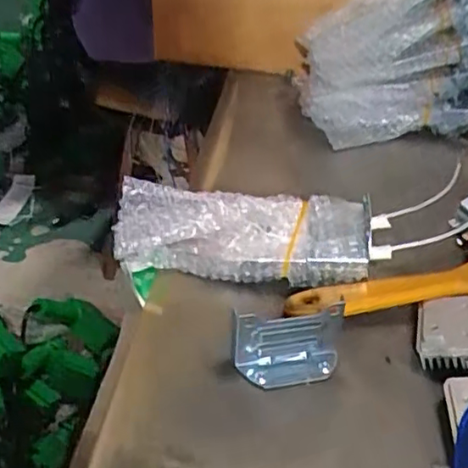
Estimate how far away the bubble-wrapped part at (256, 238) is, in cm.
37.0
